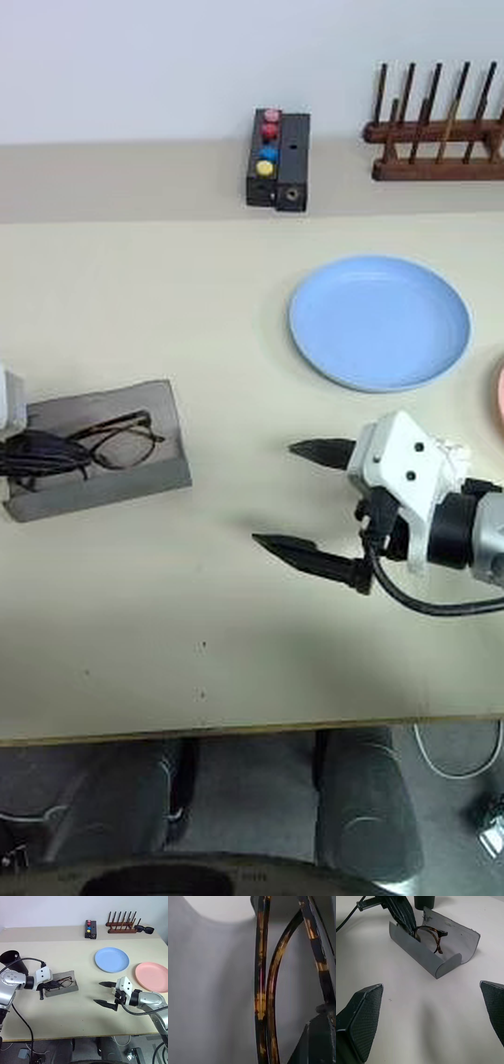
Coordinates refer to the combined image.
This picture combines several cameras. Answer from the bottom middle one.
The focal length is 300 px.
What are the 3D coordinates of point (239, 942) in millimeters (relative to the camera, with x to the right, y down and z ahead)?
(-7, -22, 177)

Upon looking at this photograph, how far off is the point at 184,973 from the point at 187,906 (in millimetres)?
46

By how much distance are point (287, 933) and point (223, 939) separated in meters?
0.047

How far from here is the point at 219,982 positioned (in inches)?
6.71

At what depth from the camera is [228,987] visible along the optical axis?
168mm

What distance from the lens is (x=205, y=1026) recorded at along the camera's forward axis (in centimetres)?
16.1

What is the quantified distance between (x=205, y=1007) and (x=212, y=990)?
0.010m

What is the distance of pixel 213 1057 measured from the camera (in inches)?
5.95

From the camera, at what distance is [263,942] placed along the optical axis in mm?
133

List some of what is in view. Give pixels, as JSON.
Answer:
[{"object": "glasses", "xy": [272, 978]}]

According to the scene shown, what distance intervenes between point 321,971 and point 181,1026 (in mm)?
92

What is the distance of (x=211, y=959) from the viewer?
178mm

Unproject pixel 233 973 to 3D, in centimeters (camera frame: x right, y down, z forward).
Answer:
(-1.0, -0.4, 17.0)

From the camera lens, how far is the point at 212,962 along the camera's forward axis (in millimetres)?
177

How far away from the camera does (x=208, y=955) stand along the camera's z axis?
179 millimetres
